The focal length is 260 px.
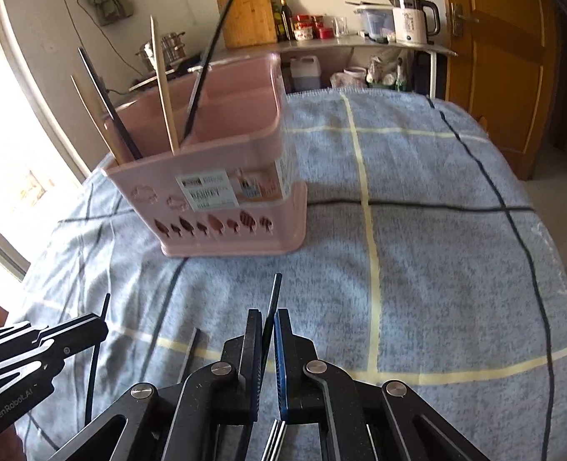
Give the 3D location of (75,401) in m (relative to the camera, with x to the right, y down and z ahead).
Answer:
(-0.195, 0.157, 0.138)

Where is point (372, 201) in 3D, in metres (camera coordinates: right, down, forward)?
(0.085, -0.029, 0.234)

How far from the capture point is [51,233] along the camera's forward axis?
1.098 feet

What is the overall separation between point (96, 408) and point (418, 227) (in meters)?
0.33

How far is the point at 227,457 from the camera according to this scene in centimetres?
11.2

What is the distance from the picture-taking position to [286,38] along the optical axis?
1.14 m

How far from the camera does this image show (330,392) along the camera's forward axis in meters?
0.06

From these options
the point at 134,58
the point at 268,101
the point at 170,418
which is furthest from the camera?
the point at 134,58

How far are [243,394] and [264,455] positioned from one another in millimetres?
99

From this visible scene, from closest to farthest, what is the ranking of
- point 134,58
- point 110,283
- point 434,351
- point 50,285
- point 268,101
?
point 434,351 < point 268,101 < point 110,283 < point 50,285 < point 134,58

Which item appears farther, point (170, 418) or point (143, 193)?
point (143, 193)

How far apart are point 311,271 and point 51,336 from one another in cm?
19.6

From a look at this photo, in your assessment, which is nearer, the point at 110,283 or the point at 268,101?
the point at 268,101

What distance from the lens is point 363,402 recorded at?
0.06 m

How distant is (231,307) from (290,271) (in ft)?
0.18

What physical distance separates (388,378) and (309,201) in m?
0.17

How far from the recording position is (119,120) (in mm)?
176

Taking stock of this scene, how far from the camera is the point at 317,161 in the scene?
0.949 feet

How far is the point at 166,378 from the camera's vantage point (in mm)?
154

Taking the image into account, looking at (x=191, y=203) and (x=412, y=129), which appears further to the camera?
(x=412, y=129)

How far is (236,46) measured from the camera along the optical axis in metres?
1.19

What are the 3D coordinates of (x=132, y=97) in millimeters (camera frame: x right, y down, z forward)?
(-829, -781, 1125)

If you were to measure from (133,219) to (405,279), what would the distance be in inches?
12.01
